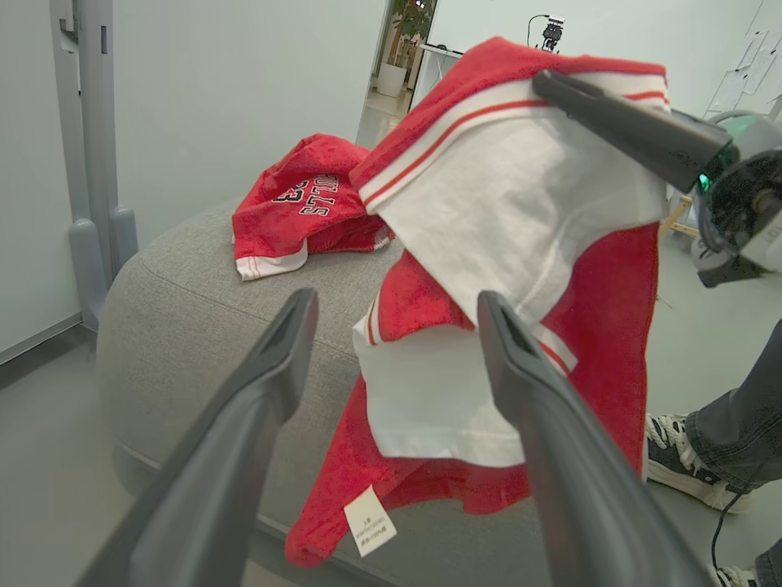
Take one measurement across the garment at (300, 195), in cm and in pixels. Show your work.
Actual span ≈ 9.8 cm
Opposite edges: (290, 151), (315, 252)
Apparent span = √((315 − 290)² + (252 − 151)²) = 104 px
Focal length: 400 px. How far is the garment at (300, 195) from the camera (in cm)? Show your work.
Depth = focal length × actual span / apparent span = 400 × 9.8 / 104 = 37.7 cm
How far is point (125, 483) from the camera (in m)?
0.492
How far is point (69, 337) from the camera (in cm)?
66.7
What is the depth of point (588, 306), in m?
0.205
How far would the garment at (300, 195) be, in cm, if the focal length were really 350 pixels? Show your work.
Depth = focal length × actual span / apparent span = 350 × 9.8 / 104 = 33.0 cm
